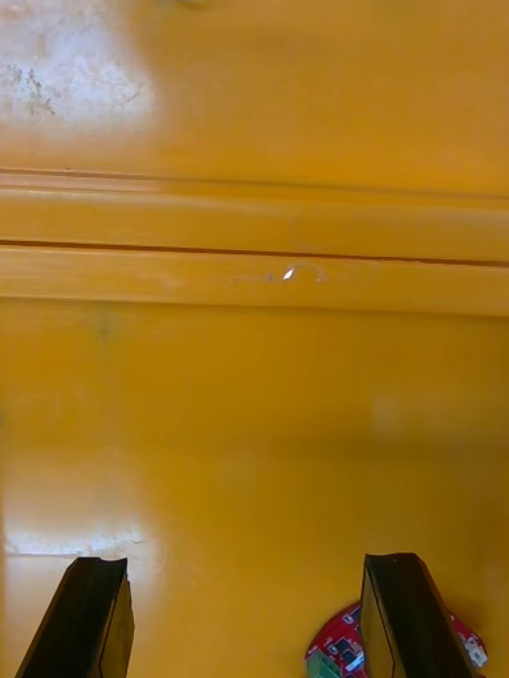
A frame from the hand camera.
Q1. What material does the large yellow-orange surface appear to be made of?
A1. Possibly painted wood or metal

Q2. For this image, determine the depth of the spot at pixel <330, 668>. (Unit: millimetres)
A2. 260 mm

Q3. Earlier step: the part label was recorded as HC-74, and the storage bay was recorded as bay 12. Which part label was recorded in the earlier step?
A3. HC-74

Q4. Under 300 mm from the camera, the spot at pixel <367, 4>?
A4. yes

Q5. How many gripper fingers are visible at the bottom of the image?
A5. Two gripper fingers are visible.

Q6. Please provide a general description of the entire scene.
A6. The view is dominated by a glossy yellow-orange surface with horizontal seams running across its upper part, along with some scuffs and bright reflections. Two dark gripper fingers extend into the view from the bottom edge. Near the right finger there is a rounded red item bearing small electronic-looking parts and a green piece.

